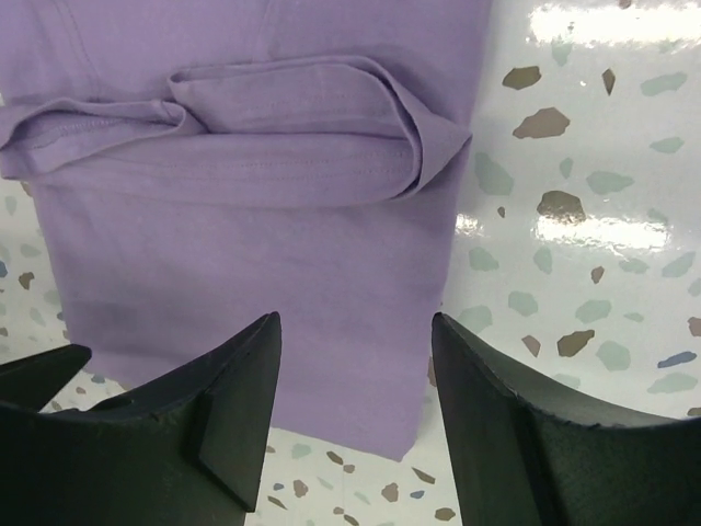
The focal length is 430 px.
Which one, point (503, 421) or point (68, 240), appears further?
point (68, 240)

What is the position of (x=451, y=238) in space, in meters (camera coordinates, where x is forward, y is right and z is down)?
(0.198, 0.043, -0.014)

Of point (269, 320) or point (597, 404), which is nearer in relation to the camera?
point (597, 404)

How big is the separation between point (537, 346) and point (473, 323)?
0.112ft

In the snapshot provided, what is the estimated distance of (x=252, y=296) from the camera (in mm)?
242

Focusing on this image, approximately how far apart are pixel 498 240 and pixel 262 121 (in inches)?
4.75

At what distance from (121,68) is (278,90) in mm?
87

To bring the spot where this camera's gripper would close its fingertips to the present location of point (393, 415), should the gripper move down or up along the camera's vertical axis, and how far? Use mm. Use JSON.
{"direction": "down", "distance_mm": 66}

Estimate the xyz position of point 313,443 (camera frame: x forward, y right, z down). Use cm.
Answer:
(29.8, -3.1, 12.0)

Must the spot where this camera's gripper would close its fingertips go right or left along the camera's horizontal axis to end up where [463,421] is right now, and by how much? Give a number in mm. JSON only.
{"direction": "right", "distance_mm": 27}

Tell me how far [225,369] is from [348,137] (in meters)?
0.123

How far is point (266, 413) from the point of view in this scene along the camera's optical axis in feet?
0.407

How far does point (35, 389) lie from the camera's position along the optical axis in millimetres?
217

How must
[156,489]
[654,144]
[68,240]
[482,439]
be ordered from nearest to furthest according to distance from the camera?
[156,489]
[482,439]
[654,144]
[68,240]

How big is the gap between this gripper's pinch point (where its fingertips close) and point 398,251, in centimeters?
6.5

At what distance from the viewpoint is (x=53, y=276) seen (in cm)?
29.1

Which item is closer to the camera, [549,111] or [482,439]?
[482,439]

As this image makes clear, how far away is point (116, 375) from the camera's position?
30.5 cm

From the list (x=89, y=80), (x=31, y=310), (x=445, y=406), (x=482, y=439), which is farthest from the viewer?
(x=31, y=310)

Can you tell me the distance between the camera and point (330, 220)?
0.208 meters

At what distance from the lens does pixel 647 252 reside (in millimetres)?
186

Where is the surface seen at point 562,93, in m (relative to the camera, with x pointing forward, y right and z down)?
(0.168, 0.080, -0.069)

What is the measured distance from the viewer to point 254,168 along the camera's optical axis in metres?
0.199

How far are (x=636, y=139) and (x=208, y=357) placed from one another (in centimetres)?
17.6

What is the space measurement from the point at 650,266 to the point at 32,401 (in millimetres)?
306

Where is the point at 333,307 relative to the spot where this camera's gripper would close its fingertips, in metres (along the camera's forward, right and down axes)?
(0.078, -0.012, 0.002)

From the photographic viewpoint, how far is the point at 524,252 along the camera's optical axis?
200 millimetres
